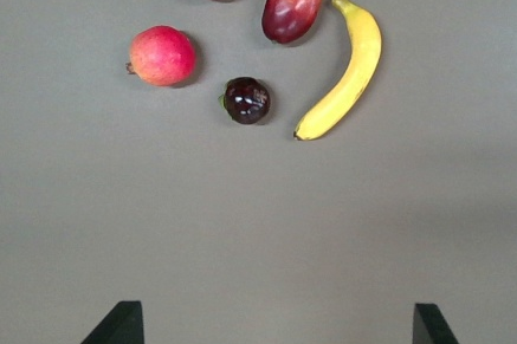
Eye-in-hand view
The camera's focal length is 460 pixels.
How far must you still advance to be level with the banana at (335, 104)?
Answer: Around 42.3 centimeters to go.
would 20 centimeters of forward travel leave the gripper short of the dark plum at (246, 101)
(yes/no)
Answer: yes
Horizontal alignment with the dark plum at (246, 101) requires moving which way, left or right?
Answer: Left, that's it.
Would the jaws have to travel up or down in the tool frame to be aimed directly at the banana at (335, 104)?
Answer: You'd move up.
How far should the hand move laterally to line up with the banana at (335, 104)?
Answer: 4.6 centimeters right.
